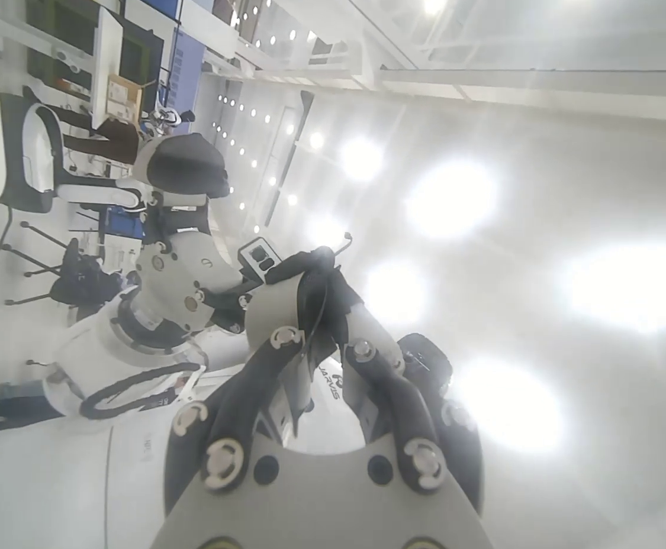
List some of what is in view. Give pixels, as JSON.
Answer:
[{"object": "thin strap", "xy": [346, 242]}]

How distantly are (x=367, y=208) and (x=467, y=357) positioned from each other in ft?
7.175

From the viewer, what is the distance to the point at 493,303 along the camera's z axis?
226.9 centimetres

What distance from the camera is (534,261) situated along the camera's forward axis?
205.1cm

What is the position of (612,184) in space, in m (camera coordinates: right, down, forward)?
(1.881, -0.598, 1.819)

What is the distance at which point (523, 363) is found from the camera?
2.022 meters

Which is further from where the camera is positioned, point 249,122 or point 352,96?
point 249,122

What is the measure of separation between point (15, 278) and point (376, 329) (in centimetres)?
294.6

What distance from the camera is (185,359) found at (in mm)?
255

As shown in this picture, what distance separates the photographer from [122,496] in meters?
0.233

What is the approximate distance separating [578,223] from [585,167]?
1.386 feet

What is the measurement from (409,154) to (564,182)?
1623mm

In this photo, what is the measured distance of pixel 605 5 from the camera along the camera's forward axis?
1.875m

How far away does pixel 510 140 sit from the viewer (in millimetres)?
2348

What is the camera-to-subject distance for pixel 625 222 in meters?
1.722

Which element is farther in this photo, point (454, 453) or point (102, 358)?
point (102, 358)

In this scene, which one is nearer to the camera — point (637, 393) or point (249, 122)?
point (637, 393)

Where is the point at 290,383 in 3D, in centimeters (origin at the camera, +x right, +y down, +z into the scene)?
(-1.5, 3.8, 9.0)
